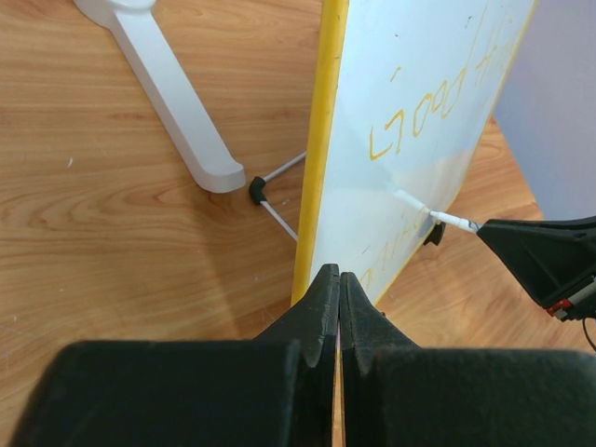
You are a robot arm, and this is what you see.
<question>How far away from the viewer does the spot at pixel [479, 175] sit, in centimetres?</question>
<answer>Measured from the camera, the spot at pixel [479, 175] is 58.6cm away.</answer>
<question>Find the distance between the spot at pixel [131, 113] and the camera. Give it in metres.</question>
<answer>The spot at pixel [131, 113] has a depth from the camera of 0.317m.</answer>
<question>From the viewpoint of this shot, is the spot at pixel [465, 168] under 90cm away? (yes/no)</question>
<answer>yes</answer>
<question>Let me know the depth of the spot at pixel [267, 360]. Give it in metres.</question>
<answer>The range from the camera to the spot at pixel [267, 360] is 0.034m.</answer>
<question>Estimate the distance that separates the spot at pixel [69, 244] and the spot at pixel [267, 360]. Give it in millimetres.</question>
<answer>In the real scene, the spot at pixel [69, 244] and the spot at pixel [267, 360] are separated by 266mm, point to point.</answer>
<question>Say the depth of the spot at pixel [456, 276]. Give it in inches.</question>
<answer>From the viewpoint of this photo, the spot at pixel [456, 276] is 18.2in away.</answer>
